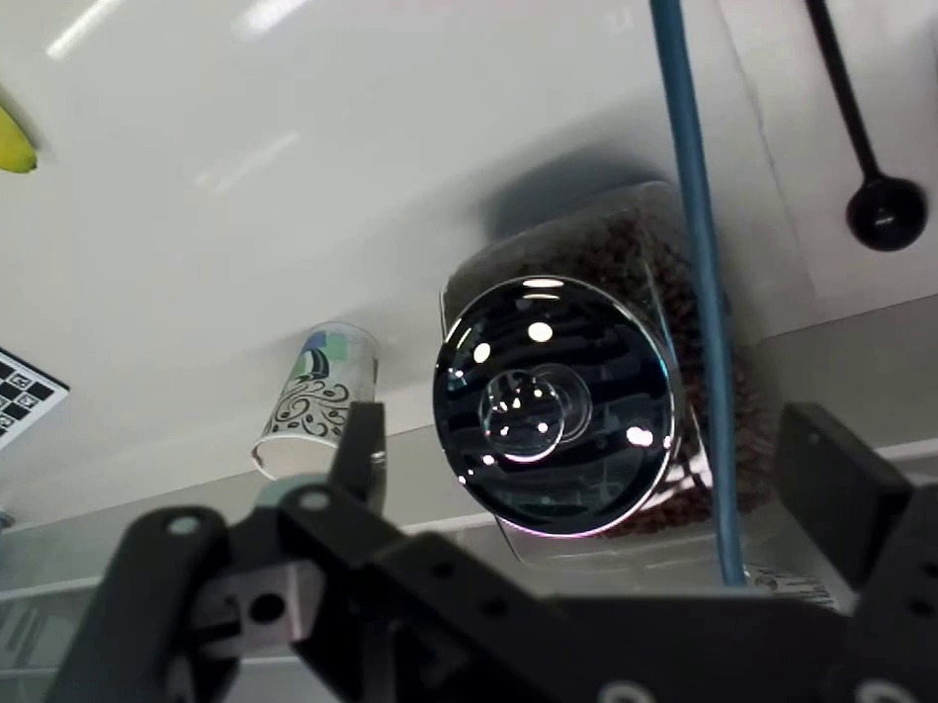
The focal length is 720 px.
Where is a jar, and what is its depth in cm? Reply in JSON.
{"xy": [569, 396], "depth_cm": 33.0}
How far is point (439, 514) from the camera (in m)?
0.615
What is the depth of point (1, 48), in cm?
41.5
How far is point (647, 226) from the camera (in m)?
0.358
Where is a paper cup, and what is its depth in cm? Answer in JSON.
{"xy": [332, 377], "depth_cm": 53.2}
